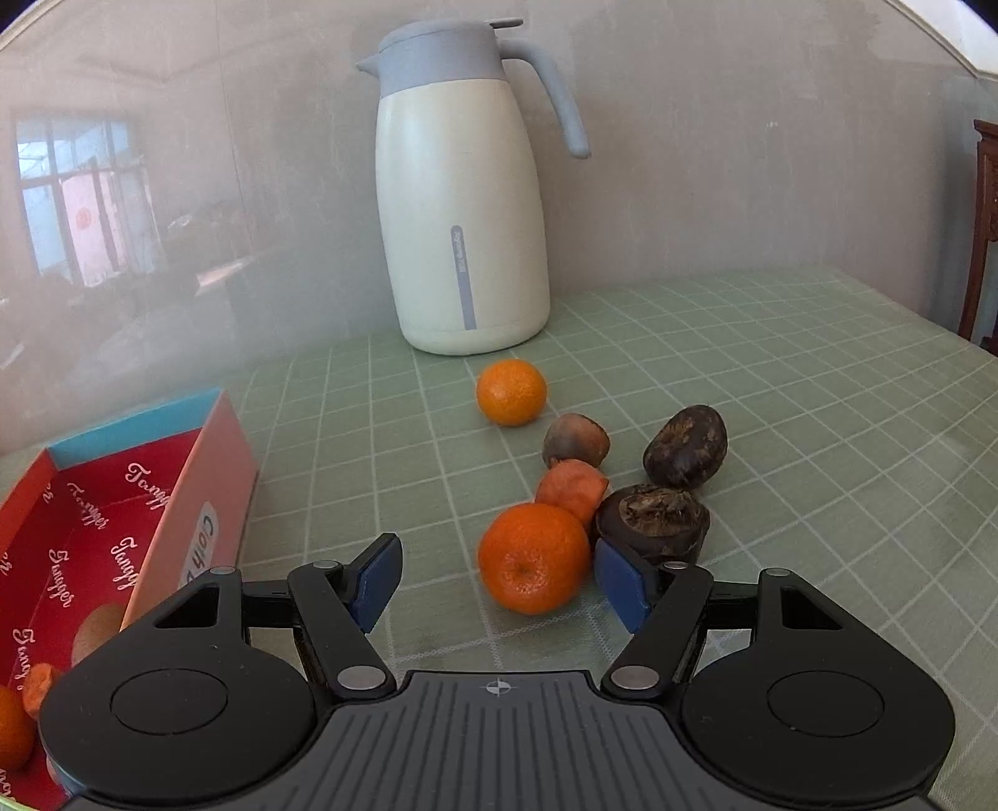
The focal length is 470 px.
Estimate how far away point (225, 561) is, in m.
0.183
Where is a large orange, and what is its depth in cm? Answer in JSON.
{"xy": [532, 557], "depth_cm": 14.4}
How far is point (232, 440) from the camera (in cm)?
22.5
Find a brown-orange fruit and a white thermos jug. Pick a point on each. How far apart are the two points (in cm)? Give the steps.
Brown-orange fruit: pixel (576, 440), depth ≈ 20.6 cm
White thermos jug: pixel (462, 206), depth ≈ 29.2 cm
Offset in the image plane ≈ 16.8 cm
Depth offset = 29.2 - 20.6 = 8.6 cm
Distance = sqrt(offset in the image plane^2 + depth offset^2) = sqrt(16.8^2 + 8.6^2) = 18.9 cm
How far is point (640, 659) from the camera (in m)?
0.065
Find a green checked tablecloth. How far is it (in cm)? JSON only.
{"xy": [780, 437], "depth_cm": 22.5}
